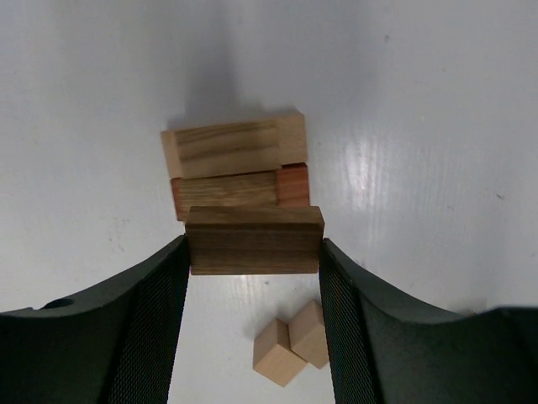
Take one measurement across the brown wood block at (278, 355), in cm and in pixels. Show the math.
Actual size: about 3.9 cm
Opposite edges: (259, 335), (297, 374)
Size in pixels = sqrt((297 - 259)^2 + (374 - 335)^2) = 54 px
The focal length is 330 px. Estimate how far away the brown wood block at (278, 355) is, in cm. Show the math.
Depth = focal length * actual size / size in pixels = 330 * 3.9 / 54 = 23.8 cm
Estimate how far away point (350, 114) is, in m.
0.210
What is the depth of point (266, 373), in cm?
23.9
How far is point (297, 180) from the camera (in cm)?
20.9
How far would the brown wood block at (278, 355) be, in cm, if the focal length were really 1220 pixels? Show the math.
Depth = focal length * actual size / size in pixels = 1220 * 3.9 / 54 = 88.1 cm
